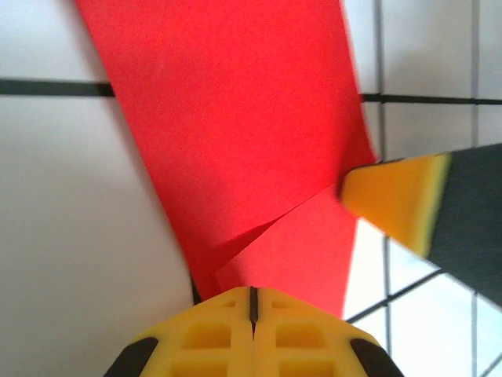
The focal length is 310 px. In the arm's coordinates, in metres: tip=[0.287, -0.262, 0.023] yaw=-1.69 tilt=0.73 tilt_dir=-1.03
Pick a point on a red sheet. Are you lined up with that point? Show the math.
Red sheet: at (236, 92)
Going straight down, the gripper lands at: (231, 290)
Error right in the image ~ 0.001 m
Error up in the image ~ 0.066 m
Image right, in the arm's axes = (cos(yaw), sin(yaw)) = (cos(-1.69), sin(-1.69)) = (-0.119, -0.993)
Image up, in the arm's axes = (-sin(yaw), cos(yaw)) = (0.993, -0.119)
Move = error right * image right + error up * image up = 0.001 * (-0.119, -0.993) + 0.066 * (0.993, -0.119) = (0.065, -0.009) m
Goal = tip + move = (0.287, -0.262) + (0.065, -0.009) = (0.352, -0.271) m
Length of the move = sqrt(0.065**2 + (-0.009)**2) = 0.066 m
Lined up (within 0.02 m)? 0.066 >= 0.02, so no
